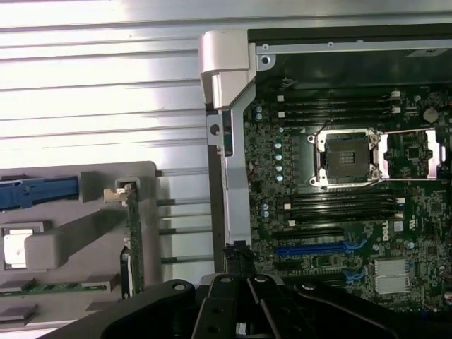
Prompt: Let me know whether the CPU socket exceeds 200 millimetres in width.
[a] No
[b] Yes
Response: a

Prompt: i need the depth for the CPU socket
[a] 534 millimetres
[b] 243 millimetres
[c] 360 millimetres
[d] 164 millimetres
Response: c

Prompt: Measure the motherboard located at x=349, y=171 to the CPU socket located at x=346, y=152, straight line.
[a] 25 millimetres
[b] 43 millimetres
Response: a

